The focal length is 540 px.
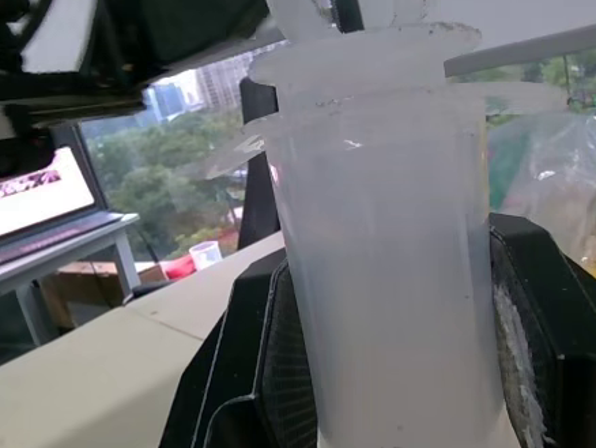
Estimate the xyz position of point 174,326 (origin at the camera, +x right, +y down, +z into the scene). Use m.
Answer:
(-0.122, 0.102, 0.543)

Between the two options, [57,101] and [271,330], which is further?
[57,101]

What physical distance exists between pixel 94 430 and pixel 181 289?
0.282 meters

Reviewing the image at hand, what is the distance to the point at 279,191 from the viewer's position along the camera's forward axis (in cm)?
8.2

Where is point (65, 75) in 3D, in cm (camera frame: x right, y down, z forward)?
(-5.5, -3.5, 13.2)

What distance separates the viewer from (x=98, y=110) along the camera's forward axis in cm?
13.9

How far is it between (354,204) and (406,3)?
0.110ft

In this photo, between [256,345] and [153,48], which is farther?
[153,48]

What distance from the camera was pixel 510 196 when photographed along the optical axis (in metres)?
0.457

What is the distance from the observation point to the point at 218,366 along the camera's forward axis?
6.7cm

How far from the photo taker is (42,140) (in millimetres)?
129

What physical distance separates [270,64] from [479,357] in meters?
0.055

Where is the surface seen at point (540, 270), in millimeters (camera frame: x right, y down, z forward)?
(33, 6, 70)

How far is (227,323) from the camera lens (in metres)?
0.074

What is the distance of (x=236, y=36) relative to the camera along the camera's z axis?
0.123 m

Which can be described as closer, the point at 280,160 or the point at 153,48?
the point at 280,160

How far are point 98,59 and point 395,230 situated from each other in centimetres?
10.0

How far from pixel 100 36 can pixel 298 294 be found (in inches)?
3.69

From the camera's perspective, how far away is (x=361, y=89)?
7.8cm

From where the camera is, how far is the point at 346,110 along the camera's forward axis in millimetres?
73

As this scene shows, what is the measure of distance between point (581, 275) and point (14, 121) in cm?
11.9
